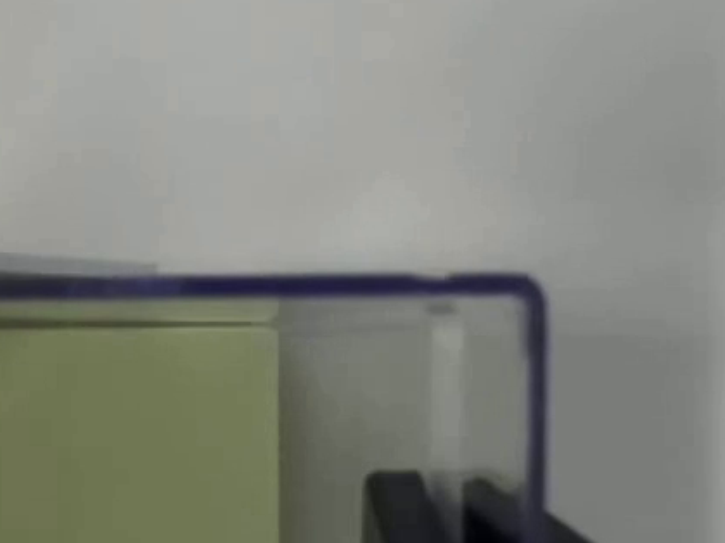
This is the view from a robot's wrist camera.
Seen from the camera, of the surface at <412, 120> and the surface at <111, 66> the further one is the surface at <111, 66>.
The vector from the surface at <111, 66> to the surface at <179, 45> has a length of 1.8cm.
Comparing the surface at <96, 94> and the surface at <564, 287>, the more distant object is the surface at <96, 94>.
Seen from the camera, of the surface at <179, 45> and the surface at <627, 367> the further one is the surface at <179, 45>.
